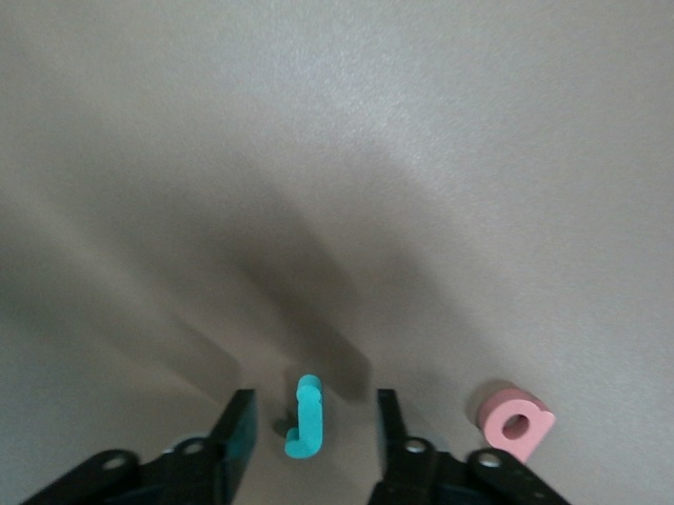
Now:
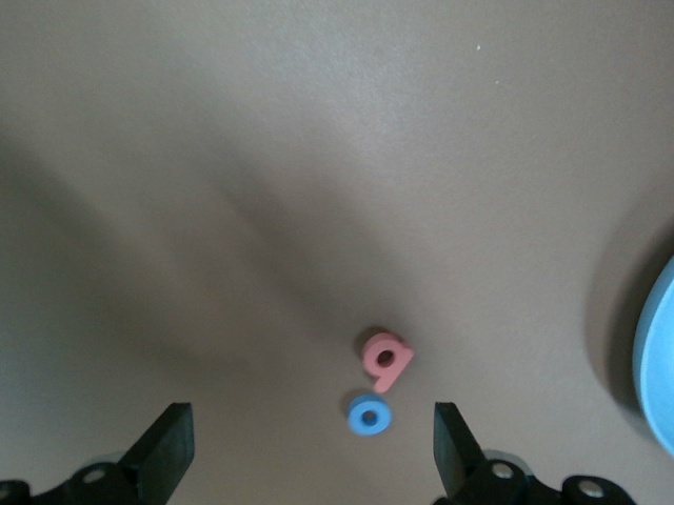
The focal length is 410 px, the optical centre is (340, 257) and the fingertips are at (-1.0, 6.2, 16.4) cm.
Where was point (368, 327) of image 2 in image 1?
[486, 381]
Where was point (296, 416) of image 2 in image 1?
out of view
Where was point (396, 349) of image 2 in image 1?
[530, 413]
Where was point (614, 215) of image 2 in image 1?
out of view
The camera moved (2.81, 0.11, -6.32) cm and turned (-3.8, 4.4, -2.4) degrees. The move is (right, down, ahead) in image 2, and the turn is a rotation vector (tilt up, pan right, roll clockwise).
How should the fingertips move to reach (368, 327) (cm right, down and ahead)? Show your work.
Match in image 1: (486, 381)
Lens distortion: small
With the camera's turn undone = (486, 381) rotated by (3.8, -4.4, 2.4) degrees = (445, 354)
Parallax in x = 445 − 368 = 77 px
Pixels from centre = 445 − 340 = 105 px
Depth = (focal length × move right − pixels from centre × move ahead) ÷ parallax = (410 × 2.81 − 105 × (-6.32)) ÷ 77 = (1152.1 − (-663.6)) ÷ 77 = 1815.7 ÷ 77 = 23.6 cm
Right of the camera = (x − centre x) × depth ÷ focal length = (368 − 340) × 23.6 ÷ 410 = 1.6 cm
Down from the camera = (y − centre y) × depth ÷ focal length = (327 − 257) × 23.6 ÷ 410 = 4.0 cm
Offset = (right, down, depth) − fingertips = (1.6, 4.0, 23.6) − (-1.0, 6.2, 16.4) = (2.6, -2.2, 7.2) cm
Is that point where the fingertips would close? no
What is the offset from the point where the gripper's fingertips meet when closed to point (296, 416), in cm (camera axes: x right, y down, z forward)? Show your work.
Match in image 1: out of view, so can't triangulate
Depth ≈ 24.7 cm
Right of the camera = (x − centre x) × depth ÷ focal length = (296 − 340) × 24.7 ÷ 410 = -2.7 cm
Down from the camera = (y − centre y) × depth ÷ focal length = (416 − 257) × 24.7 ÷ 410 = 9.6 cm
Offset = (right, down, depth) − fingertips = (-2.7, 9.6, 24.7) − (-1.0, 6.2, 16.4) = (-1.7, 3.4, 8.3) cm
Is that point where the fingertips would close? no
